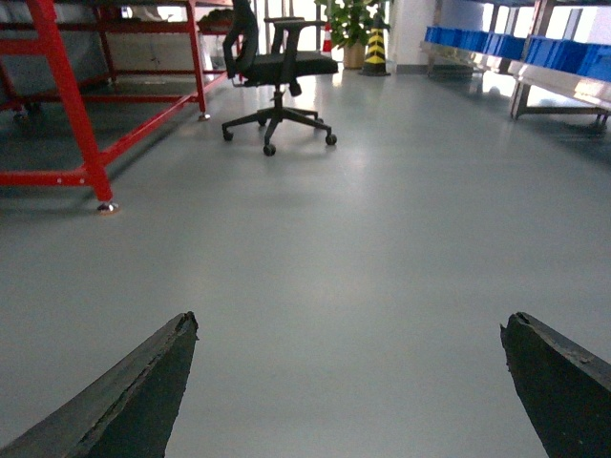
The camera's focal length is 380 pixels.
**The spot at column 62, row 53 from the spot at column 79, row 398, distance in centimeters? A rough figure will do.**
I'd say 143cm.

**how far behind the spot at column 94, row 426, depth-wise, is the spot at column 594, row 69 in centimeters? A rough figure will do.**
The spot at column 594, row 69 sits 171cm further back.

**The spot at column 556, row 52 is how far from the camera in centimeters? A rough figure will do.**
It's 203cm away.

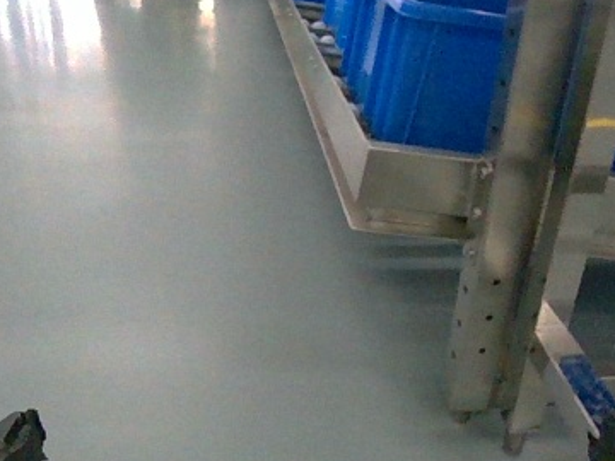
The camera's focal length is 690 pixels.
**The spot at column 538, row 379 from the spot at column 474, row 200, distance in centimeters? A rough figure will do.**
I'd say 23cm.

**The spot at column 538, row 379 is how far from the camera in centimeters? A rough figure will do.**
It's 82cm away.

